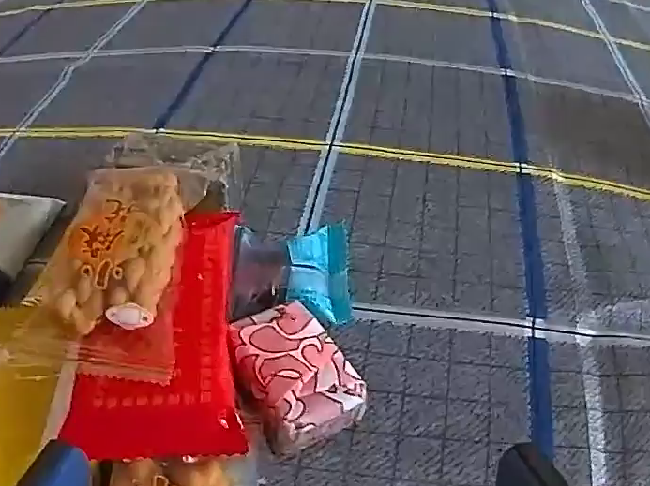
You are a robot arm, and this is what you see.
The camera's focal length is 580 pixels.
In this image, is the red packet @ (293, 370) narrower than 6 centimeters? yes
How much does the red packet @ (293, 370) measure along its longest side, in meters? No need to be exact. approx. 0.05 meters
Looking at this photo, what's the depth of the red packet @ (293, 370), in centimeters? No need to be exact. approx. 19 centimeters
